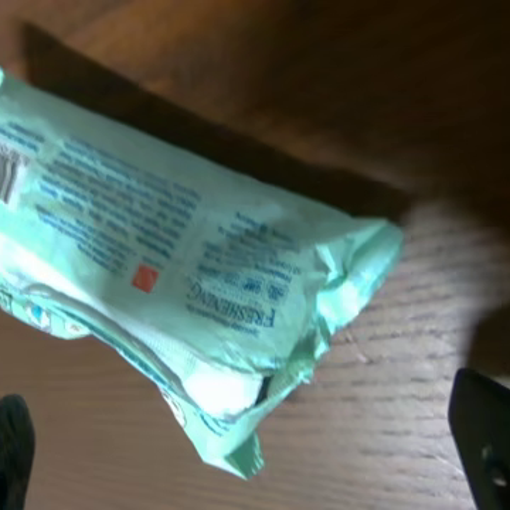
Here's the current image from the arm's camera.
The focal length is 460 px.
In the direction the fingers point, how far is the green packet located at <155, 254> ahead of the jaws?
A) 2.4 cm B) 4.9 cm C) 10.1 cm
A)
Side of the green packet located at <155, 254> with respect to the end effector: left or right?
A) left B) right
A)
